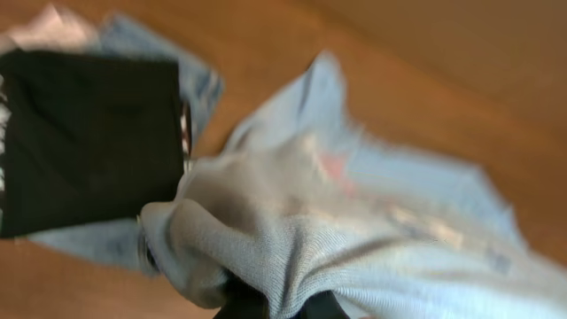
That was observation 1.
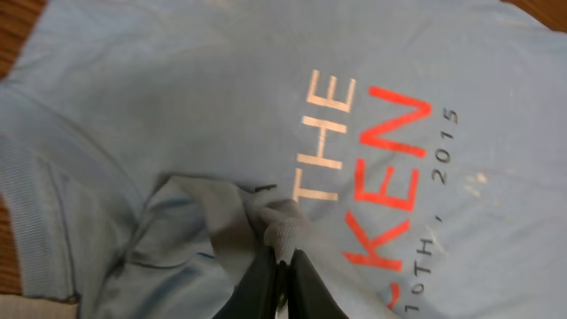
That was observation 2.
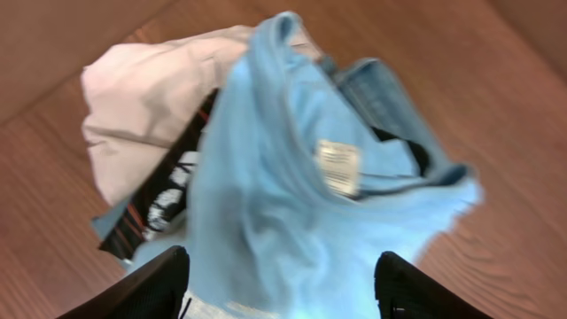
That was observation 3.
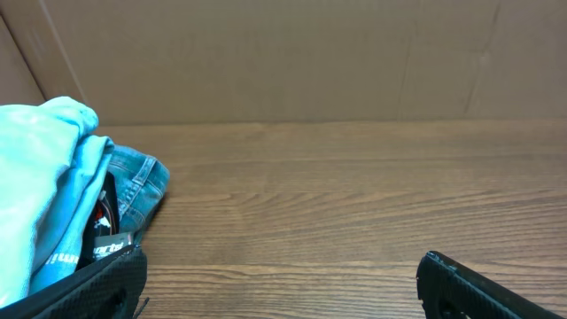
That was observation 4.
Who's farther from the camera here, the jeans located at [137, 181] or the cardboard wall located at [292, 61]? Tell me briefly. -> It's the cardboard wall.
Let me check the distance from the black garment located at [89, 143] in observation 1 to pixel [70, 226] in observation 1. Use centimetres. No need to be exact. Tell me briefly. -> Roughly 10 cm in a straight line.
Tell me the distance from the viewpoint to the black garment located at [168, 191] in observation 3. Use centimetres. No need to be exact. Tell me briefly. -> Around 23 cm.
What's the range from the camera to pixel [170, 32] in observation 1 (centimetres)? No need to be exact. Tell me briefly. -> Its depth is about 51 cm.
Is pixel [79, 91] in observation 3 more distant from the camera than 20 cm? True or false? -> true
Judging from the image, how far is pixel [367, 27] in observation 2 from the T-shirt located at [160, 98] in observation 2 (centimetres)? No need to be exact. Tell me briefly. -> It comes to 15 cm.
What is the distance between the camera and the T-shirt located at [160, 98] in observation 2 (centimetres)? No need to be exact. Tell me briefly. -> It's roughly 17 cm from the lens.
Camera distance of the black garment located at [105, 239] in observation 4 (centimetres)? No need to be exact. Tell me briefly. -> Roughly 25 cm.
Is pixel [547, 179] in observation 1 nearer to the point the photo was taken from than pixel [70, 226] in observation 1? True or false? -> false
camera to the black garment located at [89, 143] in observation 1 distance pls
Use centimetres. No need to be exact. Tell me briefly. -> Somewhere near 33 cm.
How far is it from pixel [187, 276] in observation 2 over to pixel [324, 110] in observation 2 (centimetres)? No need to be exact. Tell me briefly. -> 14 cm or so.
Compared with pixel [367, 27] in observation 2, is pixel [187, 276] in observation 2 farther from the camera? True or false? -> false
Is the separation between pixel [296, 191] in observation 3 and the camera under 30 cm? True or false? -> true
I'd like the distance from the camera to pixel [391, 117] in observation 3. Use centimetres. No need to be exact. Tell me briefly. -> Roughly 27 cm from the viewpoint.
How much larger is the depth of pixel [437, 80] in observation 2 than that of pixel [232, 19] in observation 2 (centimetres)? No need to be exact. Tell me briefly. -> 4 cm farther.
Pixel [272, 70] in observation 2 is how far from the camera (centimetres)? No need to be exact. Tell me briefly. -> Roughly 19 cm.
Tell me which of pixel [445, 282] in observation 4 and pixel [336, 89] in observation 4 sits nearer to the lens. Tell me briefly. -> Pixel [445, 282] in observation 4 is closest.
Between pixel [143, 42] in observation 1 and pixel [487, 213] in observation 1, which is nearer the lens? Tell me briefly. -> Going with pixel [143, 42] in observation 1.
